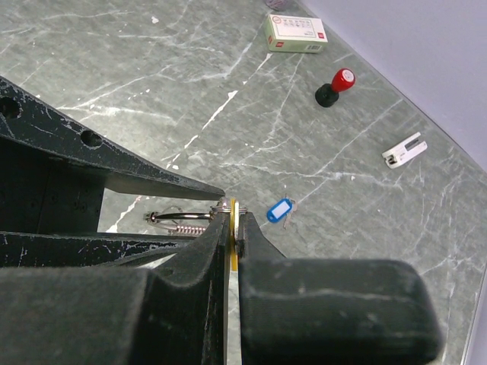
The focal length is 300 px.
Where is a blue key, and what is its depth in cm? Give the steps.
Location: (278, 212)
Edges: (268, 220), (290, 201)
Span in pixels = √((290 − 268)² + (220 − 201)²) = 29 px
Real span ≈ 4.6 cm
Depth = focal length × real span / span in pixels = 300 × 4.6 / 29 = 47.6 cm
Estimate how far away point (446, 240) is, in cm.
58.1
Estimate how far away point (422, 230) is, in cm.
56.7
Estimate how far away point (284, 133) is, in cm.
52.0
